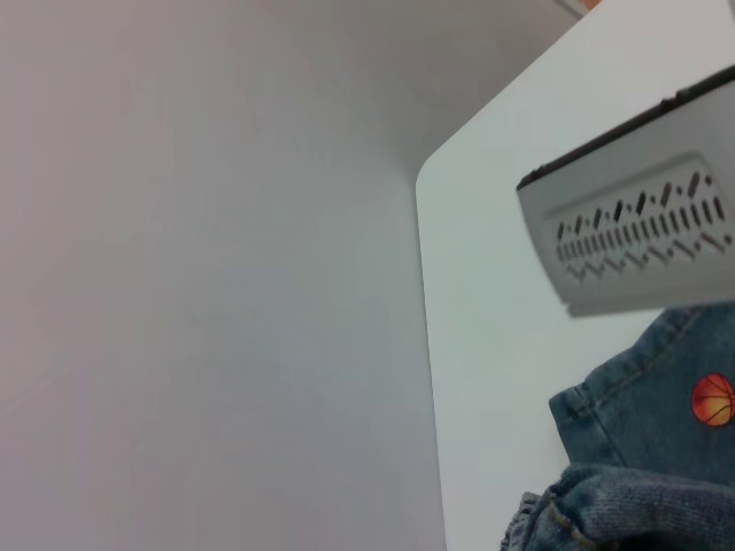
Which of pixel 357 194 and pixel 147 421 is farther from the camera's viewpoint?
pixel 357 194

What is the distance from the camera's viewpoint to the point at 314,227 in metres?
0.414

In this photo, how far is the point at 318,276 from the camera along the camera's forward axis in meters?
0.403

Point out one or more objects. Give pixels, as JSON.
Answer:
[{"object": "crinkled waist", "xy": [531, 527]}]

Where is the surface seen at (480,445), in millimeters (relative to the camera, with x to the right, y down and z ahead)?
(60, 83, 350)

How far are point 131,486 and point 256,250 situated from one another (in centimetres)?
13.8

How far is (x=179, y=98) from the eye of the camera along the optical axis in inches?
15.47

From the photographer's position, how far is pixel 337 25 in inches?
19.24

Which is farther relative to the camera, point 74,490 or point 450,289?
point 450,289

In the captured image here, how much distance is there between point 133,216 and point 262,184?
0.081 meters

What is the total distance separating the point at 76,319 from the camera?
1.041 ft

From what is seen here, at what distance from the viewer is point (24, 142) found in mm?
334

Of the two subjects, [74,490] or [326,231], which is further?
[326,231]

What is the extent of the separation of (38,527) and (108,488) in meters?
0.031

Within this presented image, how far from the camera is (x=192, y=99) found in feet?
1.303

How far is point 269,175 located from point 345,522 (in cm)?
19.7

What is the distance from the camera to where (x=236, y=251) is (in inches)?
14.83

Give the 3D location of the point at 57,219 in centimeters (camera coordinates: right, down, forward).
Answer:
(-14.1, -2.8, 32.8)
